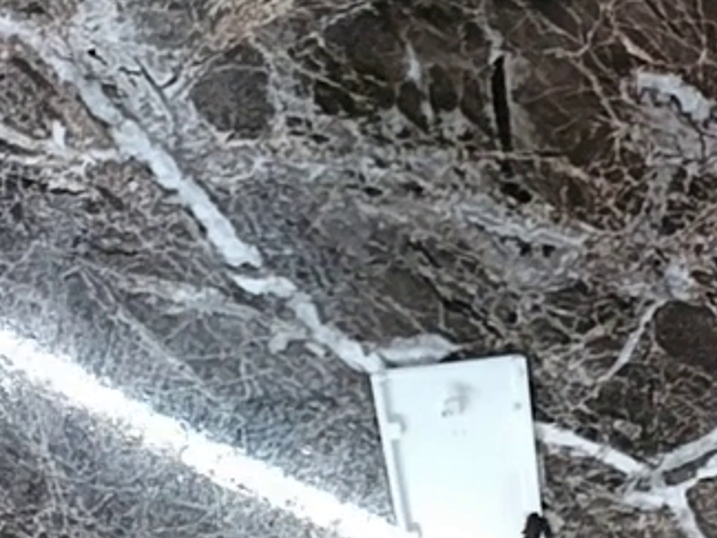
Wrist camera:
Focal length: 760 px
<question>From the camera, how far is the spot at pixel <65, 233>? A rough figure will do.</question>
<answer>Around 149 mm</answer>
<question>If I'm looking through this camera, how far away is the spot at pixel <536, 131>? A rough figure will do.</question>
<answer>Around 131 mm</answer>
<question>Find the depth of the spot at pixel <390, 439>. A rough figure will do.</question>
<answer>Around 144 mm</answer>
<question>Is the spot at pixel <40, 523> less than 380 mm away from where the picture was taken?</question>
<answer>Yes</answer>
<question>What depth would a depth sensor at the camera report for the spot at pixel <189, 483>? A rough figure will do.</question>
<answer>Around 157 mm</answer>
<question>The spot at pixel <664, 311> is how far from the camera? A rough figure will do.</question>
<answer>Around 135 mm</answer>
